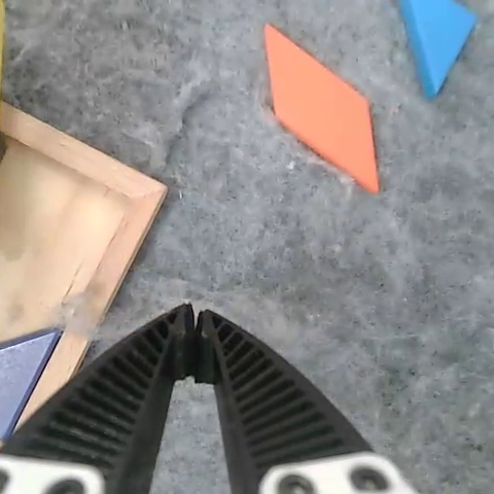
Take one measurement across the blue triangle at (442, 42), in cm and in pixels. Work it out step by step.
Real size ≈ 2.4 cm
Endpoints: (411, 50), (470, 35)
Size in pixels = √((470 - 411)² + (50 - 35)²) = 61 px
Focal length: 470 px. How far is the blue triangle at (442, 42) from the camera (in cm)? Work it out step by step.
Depth = focal length × real size / size in pixels = 470 × 2.4 / 61 = 18.5 cm
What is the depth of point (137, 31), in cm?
18.1
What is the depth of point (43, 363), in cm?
17.6
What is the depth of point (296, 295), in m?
0.185
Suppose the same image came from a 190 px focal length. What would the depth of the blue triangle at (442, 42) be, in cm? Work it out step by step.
Depth = focal length × real size / size in pixels = 190 × 2.4 / 61 = 7.5 cm
